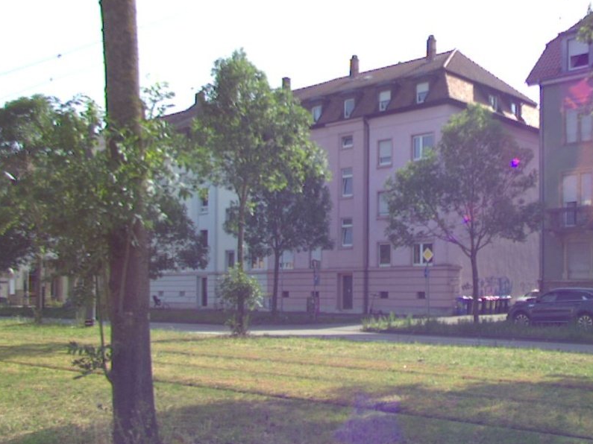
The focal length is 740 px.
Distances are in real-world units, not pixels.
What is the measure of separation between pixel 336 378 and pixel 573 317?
52.3ft

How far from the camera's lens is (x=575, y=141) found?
36.5m

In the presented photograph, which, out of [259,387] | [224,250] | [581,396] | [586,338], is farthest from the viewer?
[224,250]

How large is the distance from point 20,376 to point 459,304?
3244 cm

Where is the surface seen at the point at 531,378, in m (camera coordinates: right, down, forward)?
(3.49, 2.26, 10.58)

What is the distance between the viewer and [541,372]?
1160 centimetres

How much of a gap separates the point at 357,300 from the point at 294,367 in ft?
111

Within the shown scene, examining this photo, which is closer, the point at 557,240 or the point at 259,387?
the point at 259,387

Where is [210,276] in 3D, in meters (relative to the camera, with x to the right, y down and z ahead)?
(-6.21, 4.03, 57.14)

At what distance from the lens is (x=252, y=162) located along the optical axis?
826 inches

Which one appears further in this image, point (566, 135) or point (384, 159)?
point (384, 159)

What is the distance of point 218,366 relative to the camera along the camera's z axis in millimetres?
13040

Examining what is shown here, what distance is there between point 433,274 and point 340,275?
7.07 meters

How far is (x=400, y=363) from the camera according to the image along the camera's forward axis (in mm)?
13391

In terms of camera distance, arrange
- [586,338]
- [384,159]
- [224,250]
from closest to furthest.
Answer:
[586,338], [384,159], [224,250]

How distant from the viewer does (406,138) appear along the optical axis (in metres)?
44.6

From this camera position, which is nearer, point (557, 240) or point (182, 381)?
point (182, 381)

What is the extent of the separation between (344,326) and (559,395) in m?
29.3

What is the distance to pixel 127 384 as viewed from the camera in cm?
1072

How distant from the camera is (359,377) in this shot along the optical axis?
11.0 metres

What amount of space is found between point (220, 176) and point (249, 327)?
68.9 feet

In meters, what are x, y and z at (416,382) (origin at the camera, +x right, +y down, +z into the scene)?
(1.69, 2.19, 10.19)

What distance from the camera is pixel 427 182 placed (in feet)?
95.3
